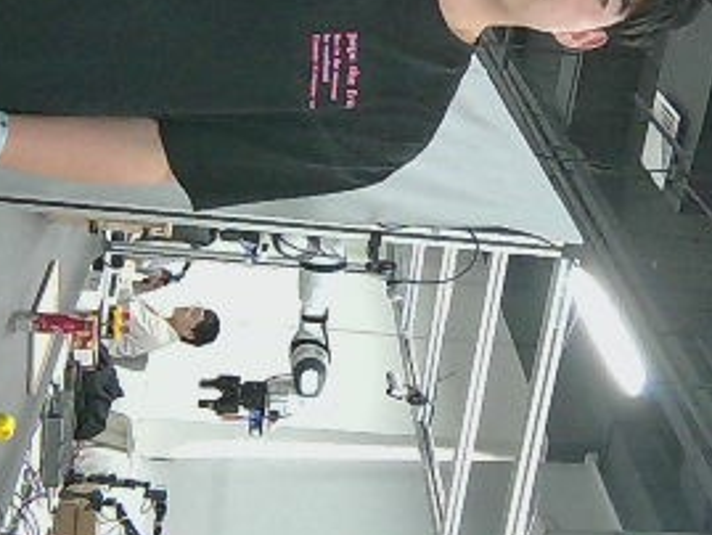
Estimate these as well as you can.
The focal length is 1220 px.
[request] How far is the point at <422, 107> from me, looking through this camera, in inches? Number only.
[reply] 54
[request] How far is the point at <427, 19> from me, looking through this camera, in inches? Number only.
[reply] 52
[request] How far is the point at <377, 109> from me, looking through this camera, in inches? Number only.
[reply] 53
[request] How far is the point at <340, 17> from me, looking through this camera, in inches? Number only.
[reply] 50
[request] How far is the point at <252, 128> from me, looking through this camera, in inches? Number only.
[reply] 53
